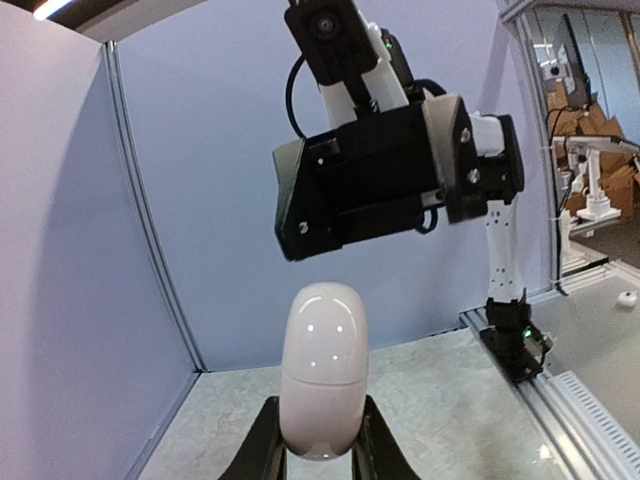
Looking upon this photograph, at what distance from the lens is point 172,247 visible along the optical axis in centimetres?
83.4

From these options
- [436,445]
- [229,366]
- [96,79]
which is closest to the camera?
[436,445]

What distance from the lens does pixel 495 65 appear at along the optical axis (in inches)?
26.54

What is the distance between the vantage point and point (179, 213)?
812mm

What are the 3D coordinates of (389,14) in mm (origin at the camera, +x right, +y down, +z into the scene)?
(169, -512, 667)

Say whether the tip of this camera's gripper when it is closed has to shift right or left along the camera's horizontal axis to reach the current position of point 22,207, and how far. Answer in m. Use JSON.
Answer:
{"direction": "left", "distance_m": 0.500}

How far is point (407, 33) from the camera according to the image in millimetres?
676

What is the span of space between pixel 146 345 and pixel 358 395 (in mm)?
788

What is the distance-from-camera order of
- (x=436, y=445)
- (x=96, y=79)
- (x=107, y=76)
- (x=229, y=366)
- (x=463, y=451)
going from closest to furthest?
(x=463, y=451) → (x=436, y=445) → (x=96, y=79) → (x=107, y=76) → (x=229, y=366)

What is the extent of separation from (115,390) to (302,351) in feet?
2.269

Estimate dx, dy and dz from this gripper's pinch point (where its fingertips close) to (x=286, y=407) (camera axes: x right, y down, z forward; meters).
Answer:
(-0.007, -0.015, -0.025)

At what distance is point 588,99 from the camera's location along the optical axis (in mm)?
498

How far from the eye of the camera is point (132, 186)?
2.564ft

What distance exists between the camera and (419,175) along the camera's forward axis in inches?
7.14

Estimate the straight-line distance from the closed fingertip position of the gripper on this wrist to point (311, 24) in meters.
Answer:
0.171

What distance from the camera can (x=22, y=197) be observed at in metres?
0.429

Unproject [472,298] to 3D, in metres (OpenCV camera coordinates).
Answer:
(0.405, 0.166, 0.816)

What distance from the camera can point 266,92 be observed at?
0.734 meters

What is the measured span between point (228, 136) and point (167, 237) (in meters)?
0.307

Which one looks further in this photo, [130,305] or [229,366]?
[229,366]

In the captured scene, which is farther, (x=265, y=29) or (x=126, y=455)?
(x=265, y=29)

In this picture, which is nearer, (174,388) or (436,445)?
(436,445)

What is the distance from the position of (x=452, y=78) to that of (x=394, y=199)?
26.16 inches

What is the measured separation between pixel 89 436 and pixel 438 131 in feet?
2.242

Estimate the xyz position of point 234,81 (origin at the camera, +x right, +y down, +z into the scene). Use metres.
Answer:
(-0.194, -0.360, 0.732)

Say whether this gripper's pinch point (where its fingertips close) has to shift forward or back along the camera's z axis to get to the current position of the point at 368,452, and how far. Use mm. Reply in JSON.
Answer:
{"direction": "back", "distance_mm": 26}

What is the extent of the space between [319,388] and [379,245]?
2.446 feet
